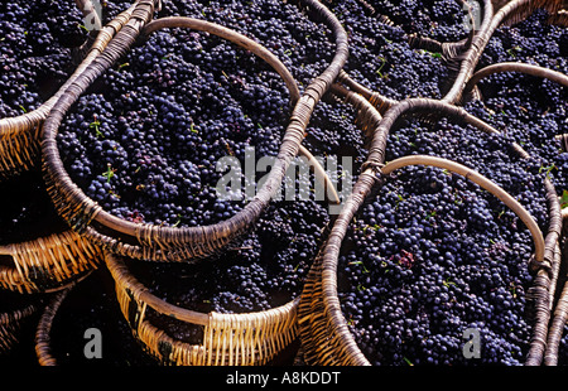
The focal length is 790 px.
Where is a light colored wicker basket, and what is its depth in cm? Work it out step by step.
Position in the image: (217, 327)
Edge pixels: (121, 307), (288, 344)
Size in the image = √((288 - 121)² + (344 - 307)²) = 171 px
Actual size ≈ 31.6 cm
Depth = focal length × actual size / size in the image = 790 × 31.6 / 171 = 146.0 cm
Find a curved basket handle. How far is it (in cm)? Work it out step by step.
Position in the image: (480, 183)
Edge pixels: (403, 157), (543, 236)
Size in the image = √((543 - 403)² + (236 - 157)²) = 161 px
Actual size ≈ 31.4 cm
Depth = focal length × actual size / size in the image = 790 × 31.4 / 161 = 154.1 cm
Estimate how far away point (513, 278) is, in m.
1.56
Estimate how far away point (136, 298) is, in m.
1.46
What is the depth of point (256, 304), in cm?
148.0
